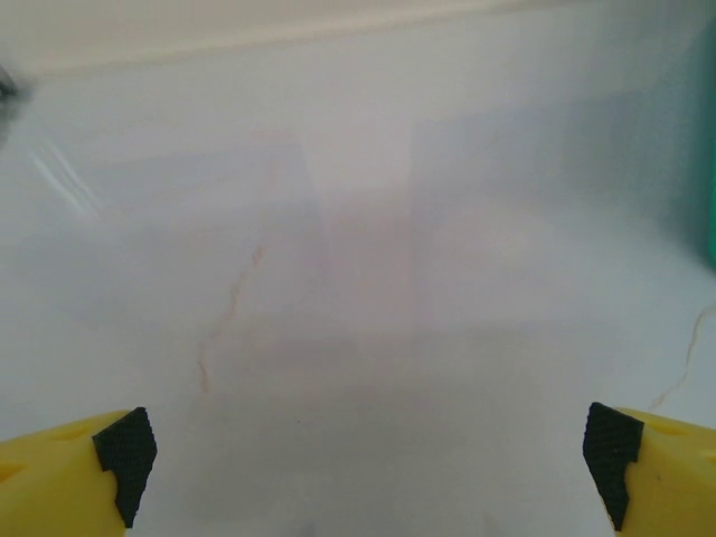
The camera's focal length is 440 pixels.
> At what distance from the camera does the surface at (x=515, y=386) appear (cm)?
18 centimeters
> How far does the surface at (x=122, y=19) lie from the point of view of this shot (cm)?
38 centimeters
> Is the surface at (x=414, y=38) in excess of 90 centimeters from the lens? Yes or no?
No
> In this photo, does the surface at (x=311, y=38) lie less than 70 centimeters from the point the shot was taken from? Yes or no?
Yes
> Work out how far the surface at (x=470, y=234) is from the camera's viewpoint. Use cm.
23 centimeters
